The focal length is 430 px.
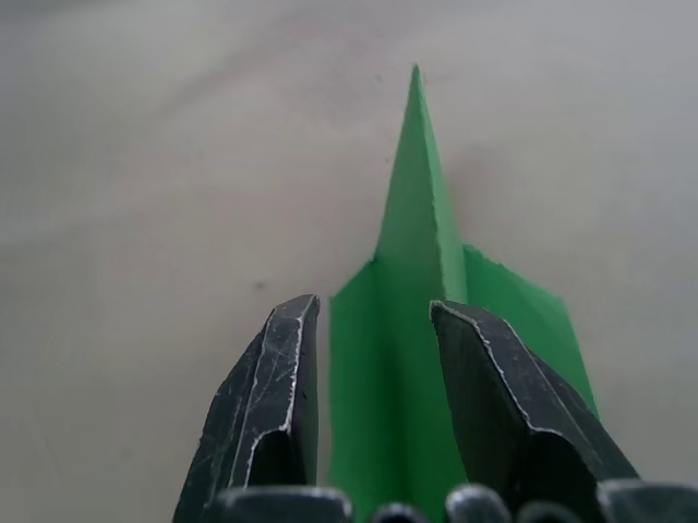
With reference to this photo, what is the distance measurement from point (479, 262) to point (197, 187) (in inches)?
4.89

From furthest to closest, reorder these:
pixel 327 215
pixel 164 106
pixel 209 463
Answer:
pixel 164 106
pixel 327 215
pixel 209 463

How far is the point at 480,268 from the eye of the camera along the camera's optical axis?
0.498 feet

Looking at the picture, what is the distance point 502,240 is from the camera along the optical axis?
16.0 centimetres

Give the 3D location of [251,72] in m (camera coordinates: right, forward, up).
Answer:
(-0.049, 0.214, 0.093)

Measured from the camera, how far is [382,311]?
0.148m

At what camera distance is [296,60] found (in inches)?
8.37

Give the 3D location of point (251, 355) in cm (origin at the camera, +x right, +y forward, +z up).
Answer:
(-1.7, 7.2, -1.7)

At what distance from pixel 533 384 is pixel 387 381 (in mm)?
72

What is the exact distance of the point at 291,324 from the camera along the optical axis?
78mm

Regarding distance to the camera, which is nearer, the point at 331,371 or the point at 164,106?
the point at 331,371

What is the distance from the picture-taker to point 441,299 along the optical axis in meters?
0.124

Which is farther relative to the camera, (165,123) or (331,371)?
(165,123)

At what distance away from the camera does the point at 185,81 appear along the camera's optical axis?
0.717 feet

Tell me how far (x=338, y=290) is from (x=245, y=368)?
3.63 inches

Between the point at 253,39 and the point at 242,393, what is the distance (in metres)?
0.211

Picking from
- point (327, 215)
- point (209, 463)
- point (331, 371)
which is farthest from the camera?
point (327, 215)

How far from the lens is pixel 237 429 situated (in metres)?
0.060

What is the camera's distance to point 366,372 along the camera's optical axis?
0.445ft

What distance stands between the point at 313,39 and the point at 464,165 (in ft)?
0.350

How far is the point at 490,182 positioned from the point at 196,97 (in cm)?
14.8

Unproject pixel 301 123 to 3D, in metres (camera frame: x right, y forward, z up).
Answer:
(-0.022, 0.196, 0.062)

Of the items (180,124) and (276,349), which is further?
(180,124)
